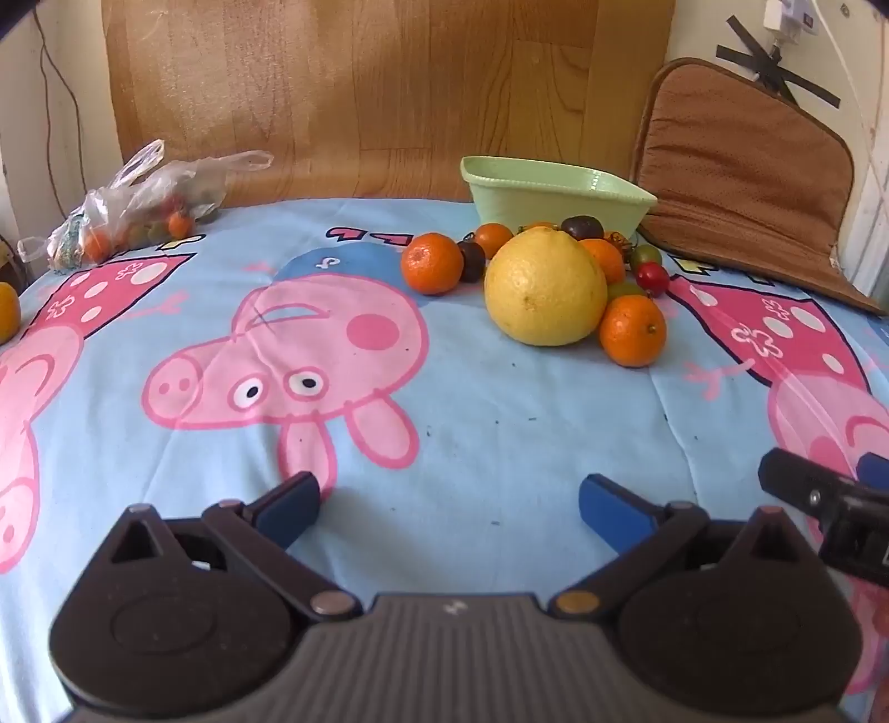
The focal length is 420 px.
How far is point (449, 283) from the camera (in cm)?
24.5
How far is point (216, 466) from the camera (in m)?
0.151
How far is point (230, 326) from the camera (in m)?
0.225
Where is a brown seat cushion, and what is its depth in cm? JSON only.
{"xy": [751, 184], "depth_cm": 38.8}
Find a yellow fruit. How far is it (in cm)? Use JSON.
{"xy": [544, 287], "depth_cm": 18.5}
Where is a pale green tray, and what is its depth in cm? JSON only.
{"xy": [514, 192], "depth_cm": 29.4}
